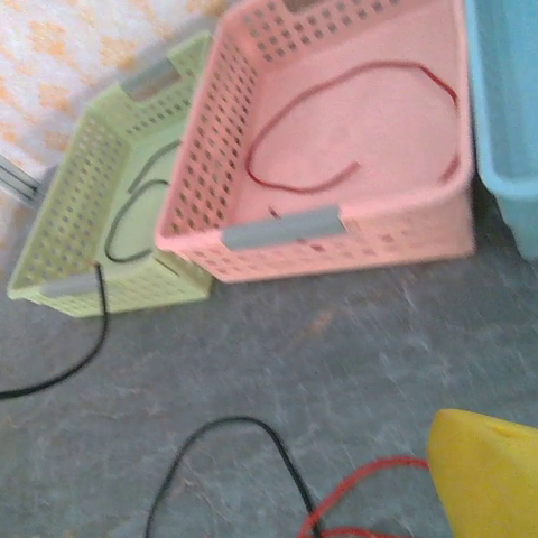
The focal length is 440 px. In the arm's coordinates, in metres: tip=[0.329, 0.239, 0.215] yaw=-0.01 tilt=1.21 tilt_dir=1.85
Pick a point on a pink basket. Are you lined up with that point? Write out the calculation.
Pink basket: pixel (383, 133)
Where the gripper would land if lowered vertically: (444, 526)
Offset right in the picture: about 0.042 m, after correcting for the viewing angle (in raw pixels, the point is left of the landing spot)
Offset up in the picture: about 0.271 m
Picture right, in the arm's axes = (cos(yaw), sin(yaw)) = (cos(-0.01), sin(-0.01)) = (1.000, -0.010)
Picture up, in the arm's axes = (-sin(yaw), cos(yaw)) = (0.010, 1.000)
Move = offset right * picture right + offset up * picture up = 0.042 * (1.000, -0.010) + 0.271 * (0.010, 1.000) = (0.045, 0.271) m
Target = tip + move = (0.329, 0.239) + (0.045, 0.271) = (0.374, 0.510) m
Distance to move = sqrt(0.045^2 + 0.271^2) = 0.275 m
Lined up (within 0.02 m)? 0.275 >= 0.02, so no
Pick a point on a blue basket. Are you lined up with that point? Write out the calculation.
Blue basket: pixel (515, 34)
Where the gripper would land if lowered vertically: (444, 526)
Offset right in the picture: about 0.151 m
Offset up in the picture: about 0.307 m
Picture right, in the arm's axes = (cos(yaw), sin(yaw)) = (cos(-0.01), sin(-0.01)) = (1.000, -0.010)
Picture up, in the arm's axes = (-sin(yaw), cos(yaw)) = (0.010, 1.000)
Move = offset right * picture right + offset up * picture up = 0.151 * (1.000, -0.010) + 0.307 * (0.010, 1.000) = (0.154, 0.305) m
Target = tip + move = (0.329, 0.239) + (0.154, 0.305) = (0.483, 0.544) m
Distance to move = sqrt(0.154^2 + 0.305^2) = 0.342 m
Lined up (within 0.02 m)? 0.342 >= 0.02, so no
